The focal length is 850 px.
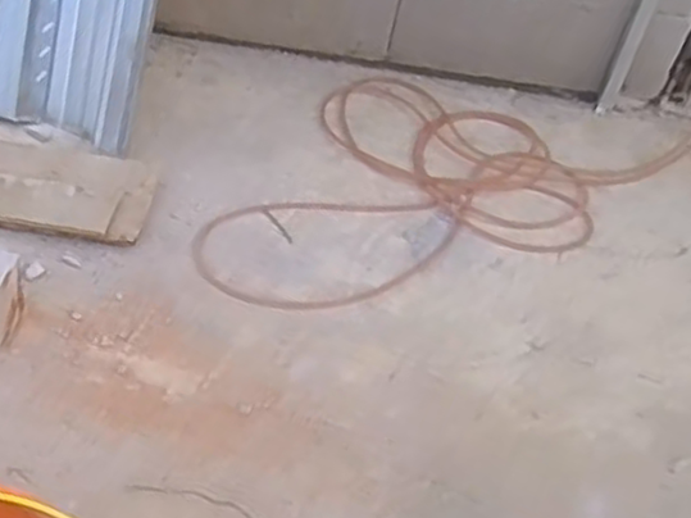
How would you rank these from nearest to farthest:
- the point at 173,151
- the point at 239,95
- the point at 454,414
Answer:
the point at 454,414 < the point at 173,151 < the point at 239,95

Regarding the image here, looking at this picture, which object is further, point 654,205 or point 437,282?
point 654,205

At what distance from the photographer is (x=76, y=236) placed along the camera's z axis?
1.459m

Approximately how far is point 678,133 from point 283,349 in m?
1.262

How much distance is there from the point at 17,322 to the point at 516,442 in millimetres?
782

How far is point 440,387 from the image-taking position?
1366mm

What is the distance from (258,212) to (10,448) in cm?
67.5

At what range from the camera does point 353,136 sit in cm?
186.1

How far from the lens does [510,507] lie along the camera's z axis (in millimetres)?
1206

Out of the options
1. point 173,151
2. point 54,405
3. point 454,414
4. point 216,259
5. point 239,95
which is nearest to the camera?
point 54,405

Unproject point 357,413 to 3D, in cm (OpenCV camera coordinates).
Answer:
(1.6, 23.6, 130.6)

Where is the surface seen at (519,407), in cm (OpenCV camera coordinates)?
(26.7, 22.9, 135.6)

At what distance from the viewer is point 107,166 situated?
159.8cm

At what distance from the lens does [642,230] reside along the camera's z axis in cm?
176.6

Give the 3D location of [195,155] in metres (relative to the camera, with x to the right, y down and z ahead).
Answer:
(-0.306, -0.211, 1.706)

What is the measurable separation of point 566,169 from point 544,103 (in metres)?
0.394

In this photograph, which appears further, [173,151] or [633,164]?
[633,164]

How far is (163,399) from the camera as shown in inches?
48.43

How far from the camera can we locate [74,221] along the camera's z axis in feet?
4.817

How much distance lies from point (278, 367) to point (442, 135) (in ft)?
2.584

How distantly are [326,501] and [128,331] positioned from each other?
412mm

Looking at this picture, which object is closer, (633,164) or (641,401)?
(641,401)

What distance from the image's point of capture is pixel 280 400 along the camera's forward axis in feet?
4.245
